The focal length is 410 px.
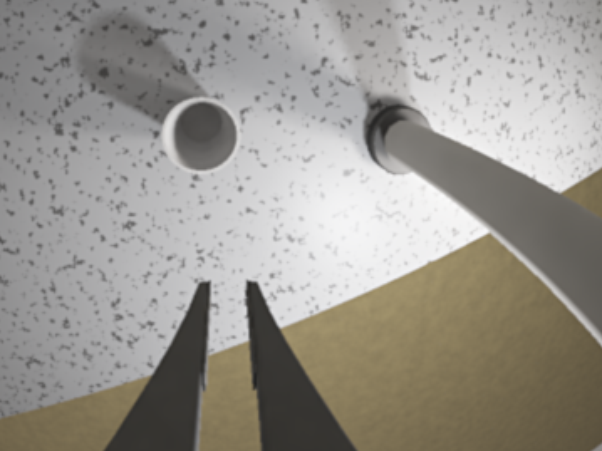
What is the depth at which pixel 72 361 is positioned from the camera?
0.56 meters

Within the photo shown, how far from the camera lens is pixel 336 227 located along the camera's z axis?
0.56 m

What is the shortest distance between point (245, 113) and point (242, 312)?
28.4 cm

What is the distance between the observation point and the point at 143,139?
45.1 cm

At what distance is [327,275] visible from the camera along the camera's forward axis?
0.58 meters

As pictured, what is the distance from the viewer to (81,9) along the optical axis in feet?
1.22

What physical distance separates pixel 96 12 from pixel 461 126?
490 mm

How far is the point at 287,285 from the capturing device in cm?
57.7

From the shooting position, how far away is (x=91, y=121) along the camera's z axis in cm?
42.6

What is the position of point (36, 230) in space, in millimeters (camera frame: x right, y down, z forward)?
(-348, 6, 460)

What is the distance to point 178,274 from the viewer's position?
533 millimetres

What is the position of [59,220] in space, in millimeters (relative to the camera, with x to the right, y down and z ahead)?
(-311, -7, 464)

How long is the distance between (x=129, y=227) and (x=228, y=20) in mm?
285
